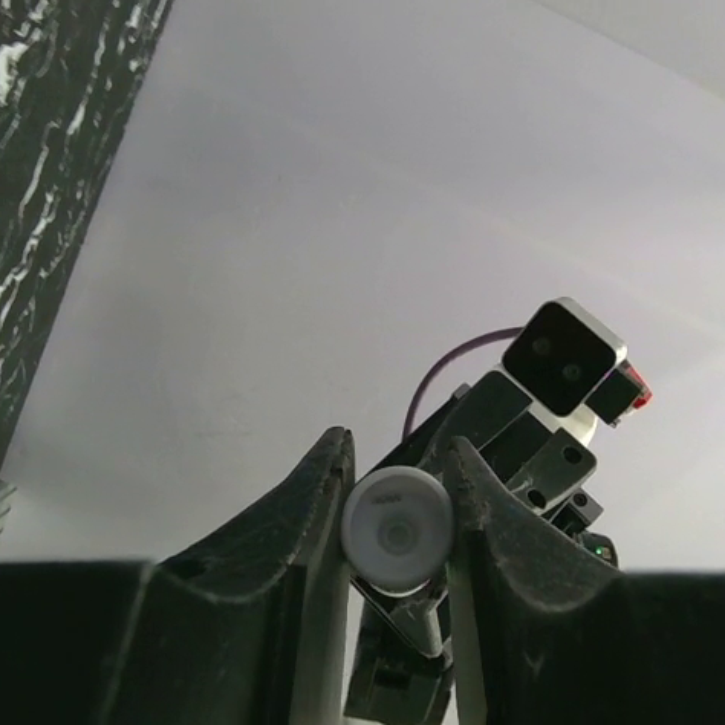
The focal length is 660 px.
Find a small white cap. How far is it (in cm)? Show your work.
Position in the image: (395, 529)
Edge pixels: (397, 467), (397, 594)
Size in pixels = 594 - 467 = 127 px
Actual size: about 2.2 cm
Distance = focal length * actual size / size in pixels = 660 * 2.2 / 127 = 11.4 cm
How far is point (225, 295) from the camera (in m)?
0.737
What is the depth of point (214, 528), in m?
0.762
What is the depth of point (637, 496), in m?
0.790
